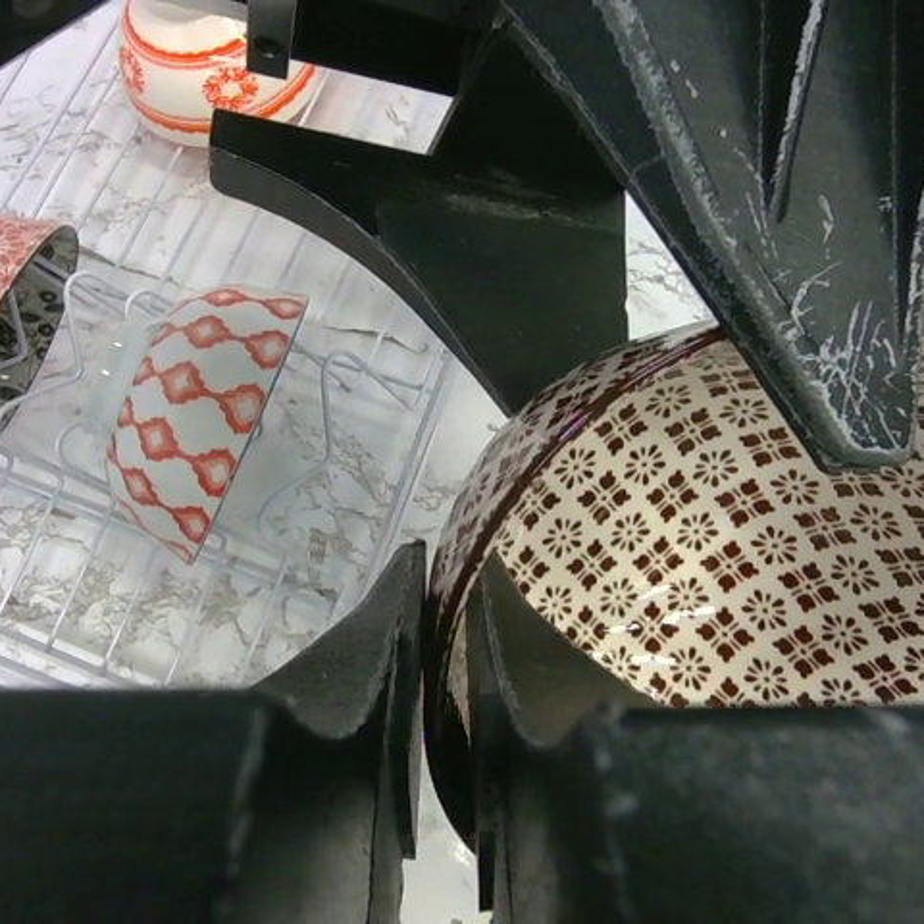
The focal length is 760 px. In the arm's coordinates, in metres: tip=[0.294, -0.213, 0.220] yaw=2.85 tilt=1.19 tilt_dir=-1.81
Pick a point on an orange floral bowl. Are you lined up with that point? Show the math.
Orange floral bowl: at (181, 56)
Going straight down, the gripper lands at: (447, 559)
Offset right in the picture ≈ -0.149 m
Offset up in the picture ≈ 0.277 m
Picture right, in the arm's axes = (cos(yaw), sin(yaw)) = (cos(2.85), sin(2.85)) = (-0.958, 0.287)
Picture up, in the arm's axes = (-sin(yaw), cos(yaw)) = (-0.287, -0.958)
Move = offset right × picture right + offset up × picture up = -0.149 × (-0.958, 0.287) + 0.277 × (-0.287, -0.958) = (0.063, -0.308) m
New position = tip + move = (0.294, -0.213) + (0.063, -0.308) = (0.357, -0.521) m
Length of the move = √(0.063² + (-0.308)²) = 0.314 m
Lined up (within 0.02 m)? 0.314 ≥ 0.02, so no
